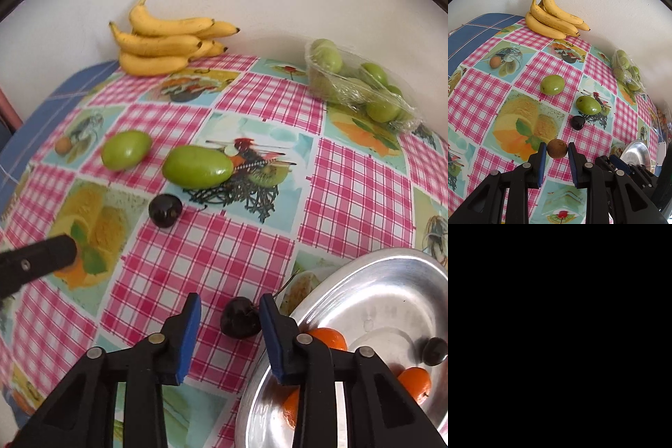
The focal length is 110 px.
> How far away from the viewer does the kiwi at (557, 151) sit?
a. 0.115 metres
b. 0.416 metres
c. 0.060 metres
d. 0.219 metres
a.
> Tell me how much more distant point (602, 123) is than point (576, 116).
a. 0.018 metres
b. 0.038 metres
b.
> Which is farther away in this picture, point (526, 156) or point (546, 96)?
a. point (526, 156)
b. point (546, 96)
b.
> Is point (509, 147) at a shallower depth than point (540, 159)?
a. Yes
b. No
b.
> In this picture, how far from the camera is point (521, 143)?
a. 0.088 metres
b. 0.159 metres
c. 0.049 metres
b.
